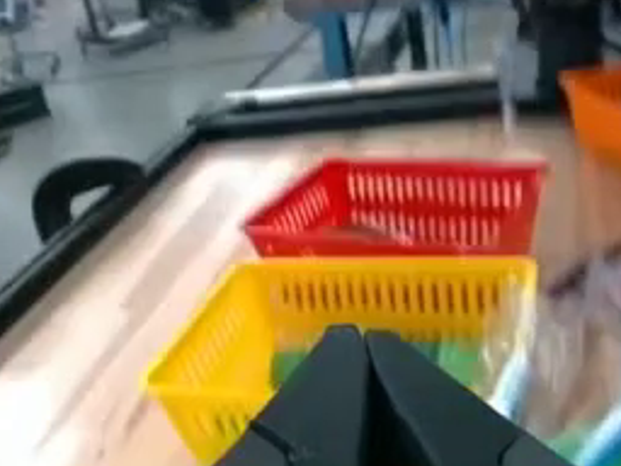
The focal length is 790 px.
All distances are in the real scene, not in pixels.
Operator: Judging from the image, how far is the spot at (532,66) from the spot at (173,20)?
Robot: 413.0 centimeters.
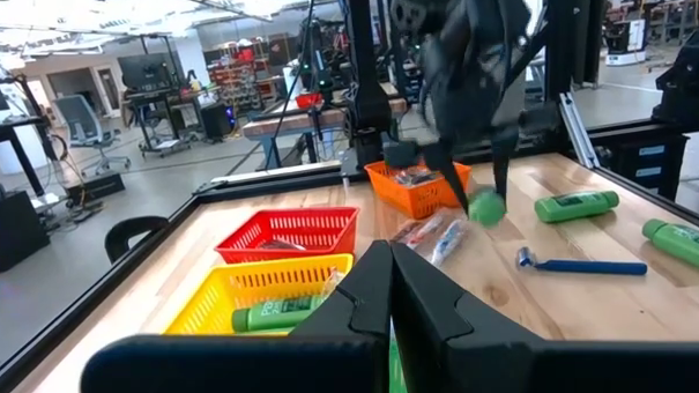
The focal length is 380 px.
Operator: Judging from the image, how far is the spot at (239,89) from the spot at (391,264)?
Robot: 469.0 centimeters.
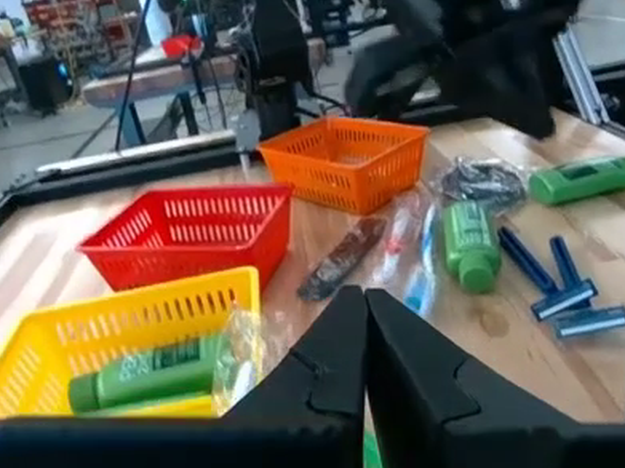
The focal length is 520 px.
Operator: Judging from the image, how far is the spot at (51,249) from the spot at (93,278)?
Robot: 10.6 centimeters.
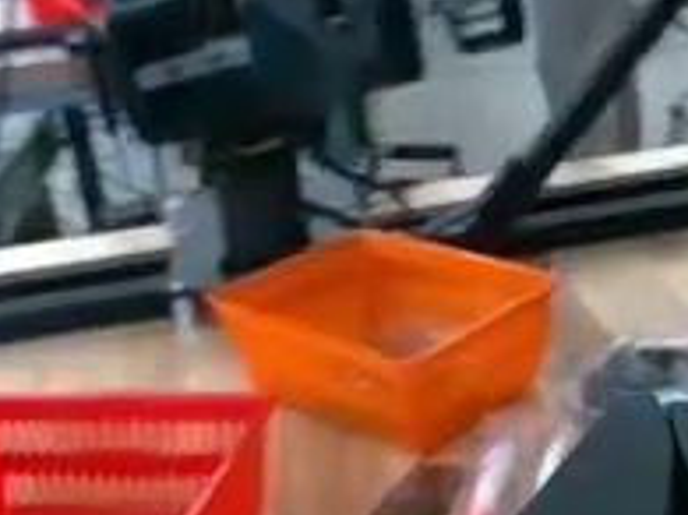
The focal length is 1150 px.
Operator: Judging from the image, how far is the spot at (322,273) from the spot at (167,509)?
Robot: 17.9 centimeters.
